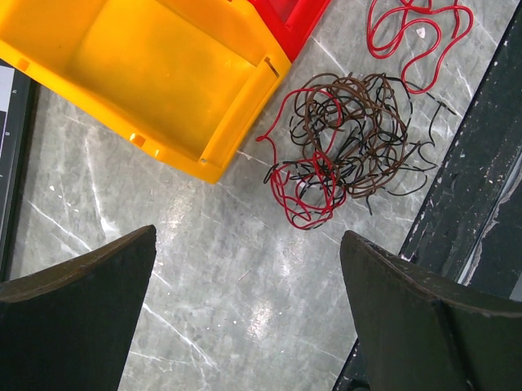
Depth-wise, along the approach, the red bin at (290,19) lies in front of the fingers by 18 cm.
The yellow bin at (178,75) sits 20 cm from the gripper's fingertips.
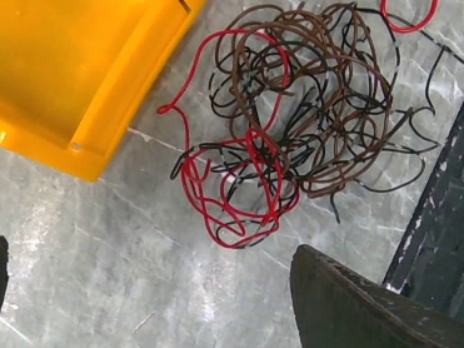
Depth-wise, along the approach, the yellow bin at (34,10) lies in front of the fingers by 18 cm.
